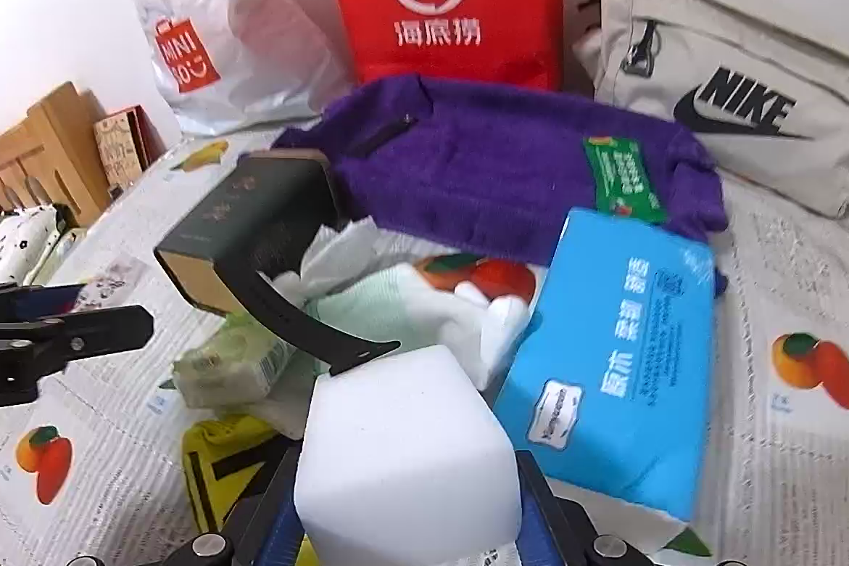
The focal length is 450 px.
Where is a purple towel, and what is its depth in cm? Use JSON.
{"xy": [491, 167], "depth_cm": 35.1}
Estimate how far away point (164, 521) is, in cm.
20.8
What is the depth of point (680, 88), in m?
0.30
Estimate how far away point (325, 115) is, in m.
0.40
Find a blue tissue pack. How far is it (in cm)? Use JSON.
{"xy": [607, 387], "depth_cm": 15.8}
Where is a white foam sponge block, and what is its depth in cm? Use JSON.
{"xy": [406, 475], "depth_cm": 9.7}
